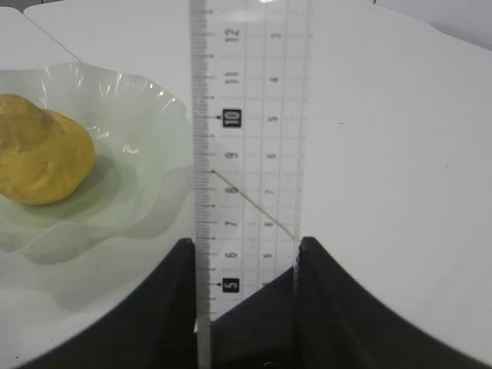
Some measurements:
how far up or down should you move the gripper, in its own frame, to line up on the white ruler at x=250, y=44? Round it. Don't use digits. Up by six centimetres
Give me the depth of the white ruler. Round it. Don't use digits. Ten centimetres
